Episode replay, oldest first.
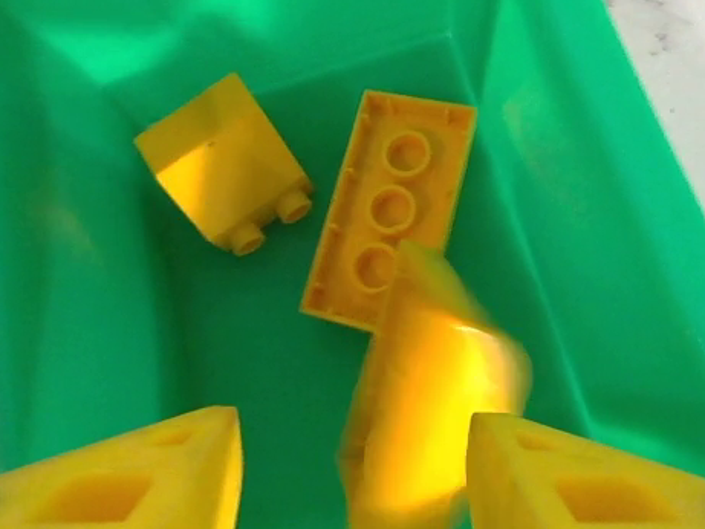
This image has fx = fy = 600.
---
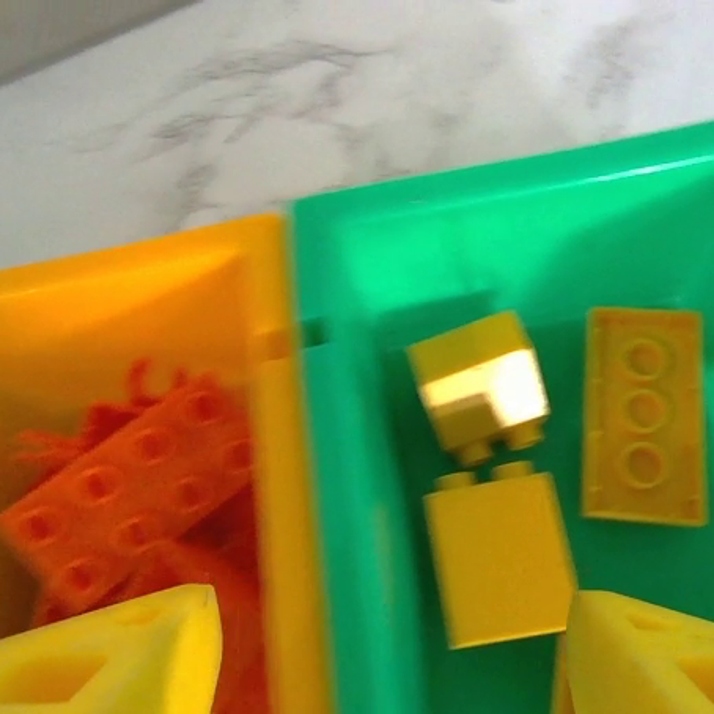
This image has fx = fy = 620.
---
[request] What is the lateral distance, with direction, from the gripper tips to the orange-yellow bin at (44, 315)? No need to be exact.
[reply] 90 millimeters to the left
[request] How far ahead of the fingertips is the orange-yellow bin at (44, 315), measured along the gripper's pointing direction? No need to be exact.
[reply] Approximately 81 millimeters
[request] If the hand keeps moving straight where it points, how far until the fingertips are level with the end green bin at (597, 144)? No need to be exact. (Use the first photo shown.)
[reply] Approximately 24 millimeters
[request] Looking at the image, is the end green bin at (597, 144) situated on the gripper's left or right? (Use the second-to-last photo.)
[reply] Right
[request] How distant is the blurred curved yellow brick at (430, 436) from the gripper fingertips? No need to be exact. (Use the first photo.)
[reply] Approximately 24 millimeters
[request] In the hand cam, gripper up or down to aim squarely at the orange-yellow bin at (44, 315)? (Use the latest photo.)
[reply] Up
